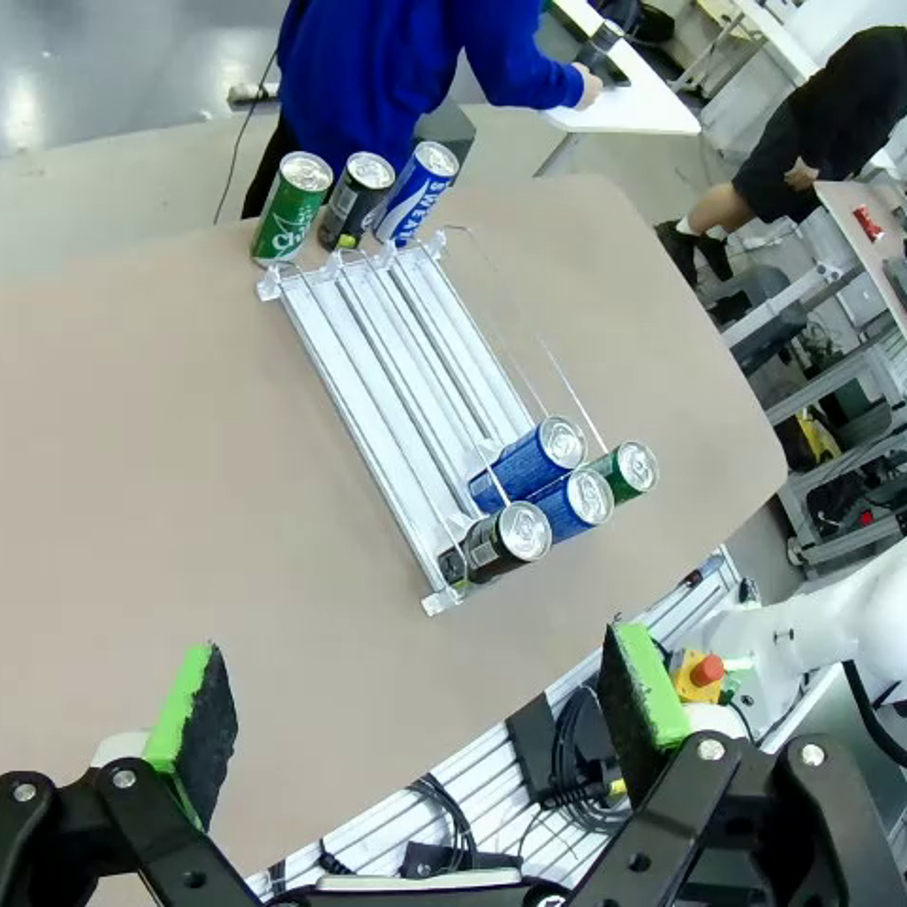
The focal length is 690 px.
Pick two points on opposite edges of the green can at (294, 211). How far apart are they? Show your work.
Actual size ≈ 4.9 cm
Opposite edges: (267, 201), (313, 219)
Size in pixels = √((313 − 267)² + (219 − 201)²) = 49 px
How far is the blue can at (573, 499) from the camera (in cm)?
60.2
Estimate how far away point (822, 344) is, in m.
2.541
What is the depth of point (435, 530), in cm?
66.5
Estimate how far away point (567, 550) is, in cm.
72.7
